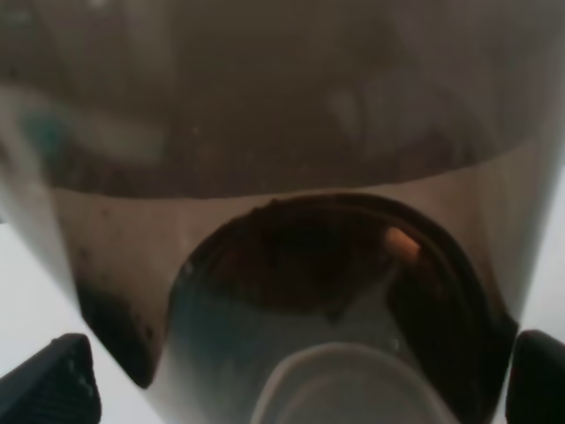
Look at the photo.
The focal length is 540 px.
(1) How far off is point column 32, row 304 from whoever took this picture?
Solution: 252 millimetres.
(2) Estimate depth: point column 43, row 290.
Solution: 256 millimetres.
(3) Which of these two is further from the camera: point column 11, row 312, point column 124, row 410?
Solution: Point column 11, row 312.
